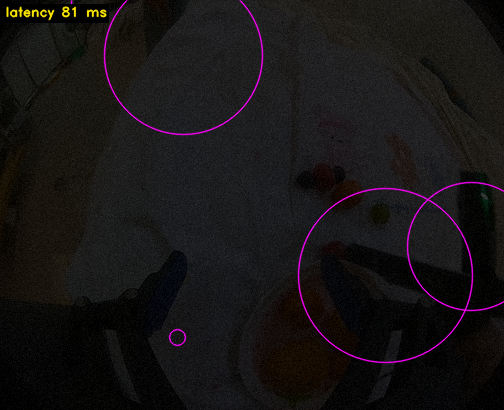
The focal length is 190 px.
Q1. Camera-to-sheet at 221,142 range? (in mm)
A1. 228 mm

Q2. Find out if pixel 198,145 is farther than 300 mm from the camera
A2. No

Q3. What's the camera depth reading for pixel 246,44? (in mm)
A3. 327 mm

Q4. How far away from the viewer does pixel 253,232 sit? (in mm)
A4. 205 mm

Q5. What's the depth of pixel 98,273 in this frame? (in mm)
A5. 144 mm

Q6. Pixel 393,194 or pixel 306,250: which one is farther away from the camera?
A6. Pixel 393,194

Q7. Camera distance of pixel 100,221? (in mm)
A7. 166 mm

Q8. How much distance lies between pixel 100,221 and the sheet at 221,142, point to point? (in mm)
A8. 173 mm

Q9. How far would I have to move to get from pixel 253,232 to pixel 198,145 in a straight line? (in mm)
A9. 118 mm

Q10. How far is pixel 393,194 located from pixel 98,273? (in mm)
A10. 441 mm

